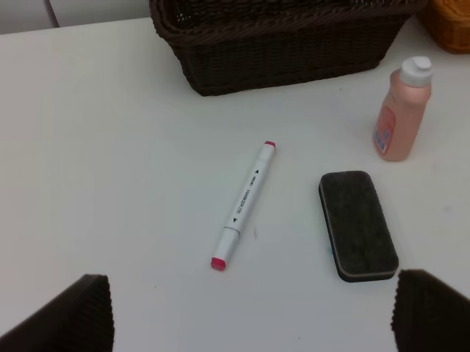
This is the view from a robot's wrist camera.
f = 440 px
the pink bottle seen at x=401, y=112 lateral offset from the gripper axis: 6.1 inches to the right
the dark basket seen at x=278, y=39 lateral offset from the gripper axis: 1.7 inches to the right
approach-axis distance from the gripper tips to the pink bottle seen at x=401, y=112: 12.6 inches
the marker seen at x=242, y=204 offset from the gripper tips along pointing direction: 11.9 inches
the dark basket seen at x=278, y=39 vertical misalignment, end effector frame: 0.9 inches up
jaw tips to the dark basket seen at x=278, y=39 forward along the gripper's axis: 16.1 inches
